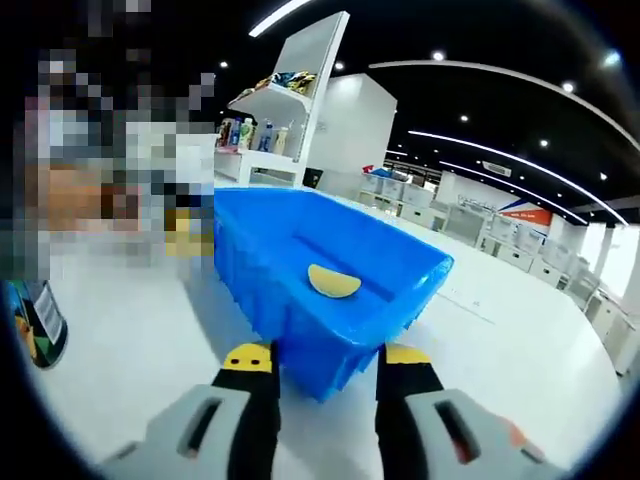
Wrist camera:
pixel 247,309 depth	13.8 centimetres
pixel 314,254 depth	28.5 centimetres
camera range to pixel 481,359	15.0 centimetres
